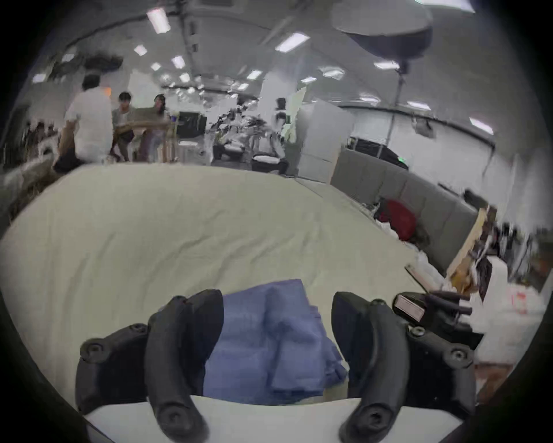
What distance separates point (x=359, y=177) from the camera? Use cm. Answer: 107.1 cm
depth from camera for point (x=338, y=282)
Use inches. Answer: 13.8 in
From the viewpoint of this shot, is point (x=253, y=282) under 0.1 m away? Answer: No
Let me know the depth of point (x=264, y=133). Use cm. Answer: 336.7 cm
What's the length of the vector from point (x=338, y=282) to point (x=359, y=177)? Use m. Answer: 0.971 m
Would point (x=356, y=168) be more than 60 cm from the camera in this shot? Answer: Yes
